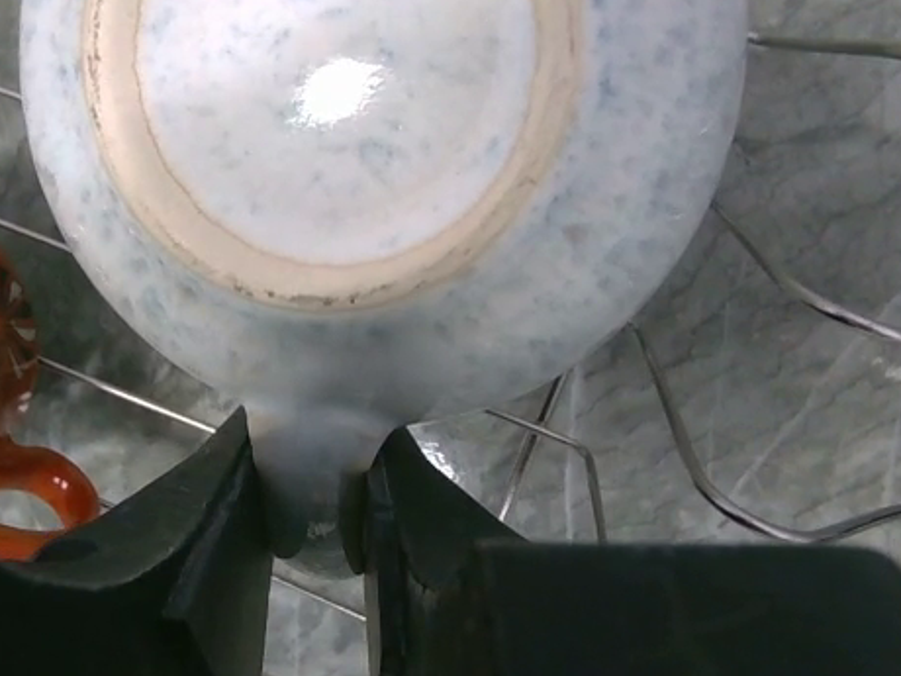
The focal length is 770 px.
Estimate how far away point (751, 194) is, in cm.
18.0
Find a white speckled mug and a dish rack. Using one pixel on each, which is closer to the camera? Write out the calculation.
White speckled mug: at (380, 114), depth ≈ 9.4 cm
Dish rack: at (864, 520), depth ≈ 18.7 cm
Depths: 9.4 < 18.7
Closer: white speckled mug
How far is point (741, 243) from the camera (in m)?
0.182
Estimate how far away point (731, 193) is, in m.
0.181
